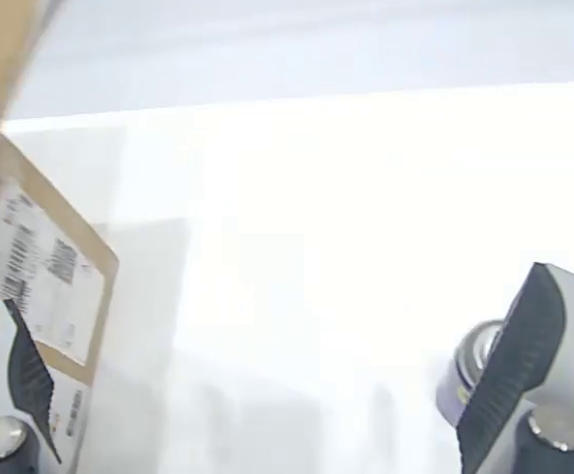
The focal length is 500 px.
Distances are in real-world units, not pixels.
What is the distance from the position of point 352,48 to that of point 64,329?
128.1cm

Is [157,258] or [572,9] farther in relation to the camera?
[572,9]

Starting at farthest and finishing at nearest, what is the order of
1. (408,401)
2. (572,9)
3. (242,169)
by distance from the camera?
1. (572,9)
2. (242,169)
3. (408,401)

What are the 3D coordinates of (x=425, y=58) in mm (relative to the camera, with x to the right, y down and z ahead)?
(374, -479, 1363)

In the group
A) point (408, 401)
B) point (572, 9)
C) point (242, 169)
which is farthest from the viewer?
point (572, 9)

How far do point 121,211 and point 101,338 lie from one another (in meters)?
0.114

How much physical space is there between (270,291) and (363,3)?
53.97 inches

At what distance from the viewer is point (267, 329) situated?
0.369m

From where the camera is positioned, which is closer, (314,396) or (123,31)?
(314,396)

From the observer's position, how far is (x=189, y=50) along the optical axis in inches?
60.17

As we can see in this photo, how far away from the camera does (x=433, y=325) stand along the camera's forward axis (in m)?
0.351

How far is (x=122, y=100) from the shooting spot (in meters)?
1.472

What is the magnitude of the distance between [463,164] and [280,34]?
1235 millimetres

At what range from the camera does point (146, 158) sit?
0.462 metres

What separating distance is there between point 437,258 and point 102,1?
5.755 feet

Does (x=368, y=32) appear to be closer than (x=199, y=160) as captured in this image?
No

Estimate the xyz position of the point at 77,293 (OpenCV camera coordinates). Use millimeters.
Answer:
(-151, 43, 356)

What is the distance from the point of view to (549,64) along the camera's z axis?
1.282m

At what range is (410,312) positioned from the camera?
0.358m

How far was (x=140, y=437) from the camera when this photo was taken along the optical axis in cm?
34.9

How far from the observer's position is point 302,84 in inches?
54.83

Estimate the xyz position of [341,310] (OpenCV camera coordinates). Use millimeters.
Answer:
(38, 57, 366)

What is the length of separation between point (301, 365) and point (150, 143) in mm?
255
